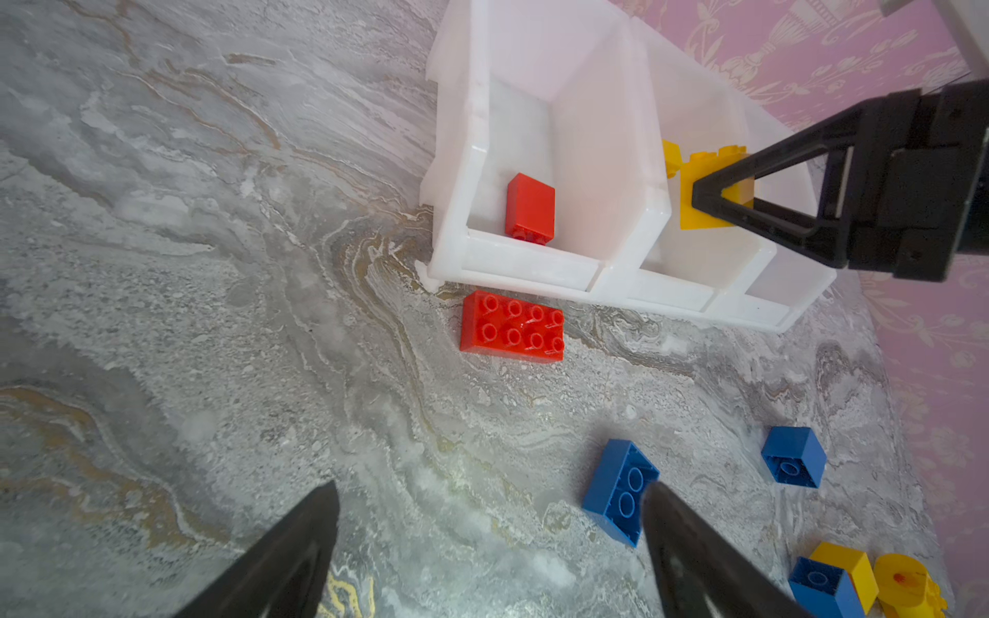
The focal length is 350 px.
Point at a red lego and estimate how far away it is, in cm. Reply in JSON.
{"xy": [513, 329], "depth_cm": 20.2}
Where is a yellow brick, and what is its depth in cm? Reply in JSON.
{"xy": [832, 554], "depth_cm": 32.3}
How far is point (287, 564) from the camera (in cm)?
7.2
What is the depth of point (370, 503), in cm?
16.9
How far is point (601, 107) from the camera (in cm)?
23.9
